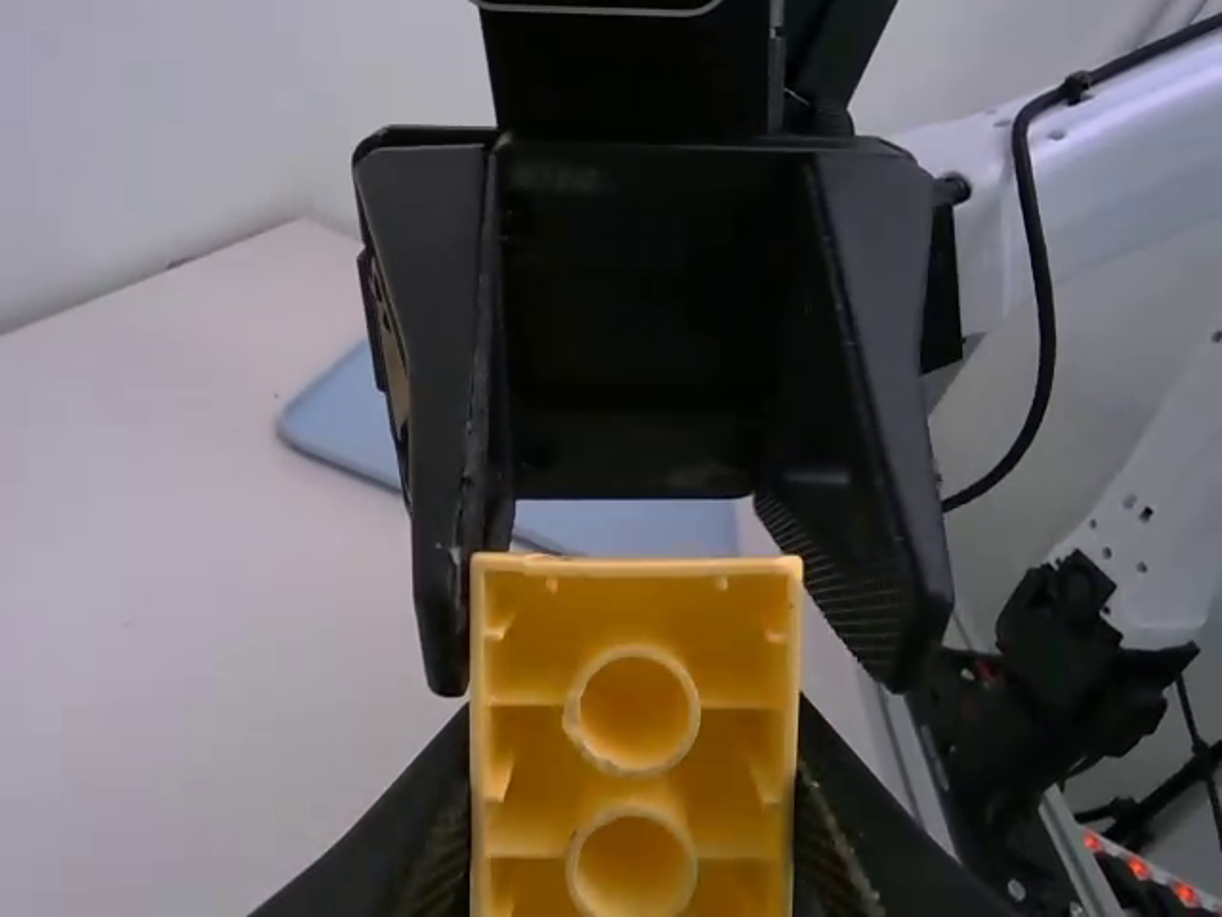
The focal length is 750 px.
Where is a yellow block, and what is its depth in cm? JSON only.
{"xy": [634, 682], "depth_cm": 7.1}
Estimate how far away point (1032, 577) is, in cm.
43.8
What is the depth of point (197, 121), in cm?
65.0
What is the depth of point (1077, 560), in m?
0.411
